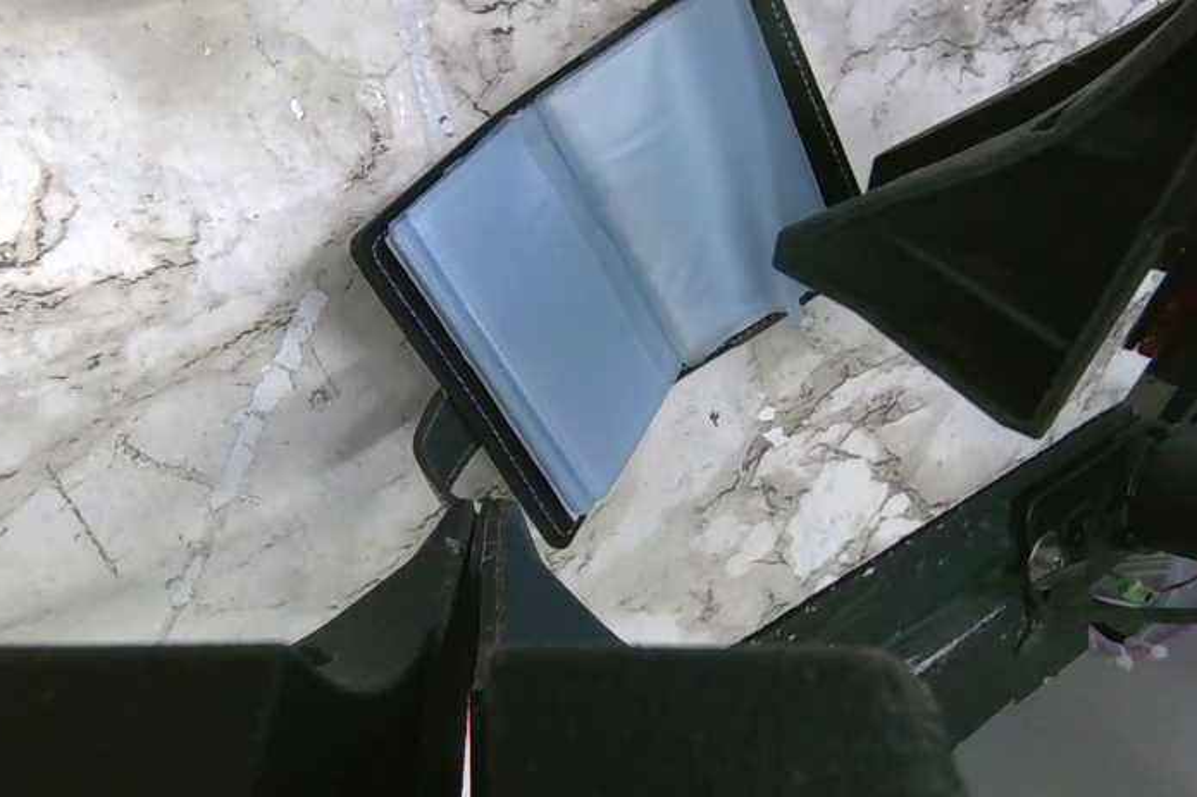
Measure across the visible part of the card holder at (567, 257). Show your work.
Actual span ~ 15.0 cm
Opposite edges: (421, 423), (813, 84)
Span in the image = sqrt((813 - 421)**2 + (423 - 84)**2) = 518 px
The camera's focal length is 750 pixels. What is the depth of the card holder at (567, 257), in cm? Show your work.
Distance = focal length * actual span / span in the image = 750 * 15.0 / 518 = 21.7 cm
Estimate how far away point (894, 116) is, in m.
0.283
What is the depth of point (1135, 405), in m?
0.155
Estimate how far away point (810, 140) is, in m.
0.221
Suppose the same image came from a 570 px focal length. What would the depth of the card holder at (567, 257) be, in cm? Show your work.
Distance = focal length * actual span / span in the image = 570 * 15.0 / 518 = 16.5 cm
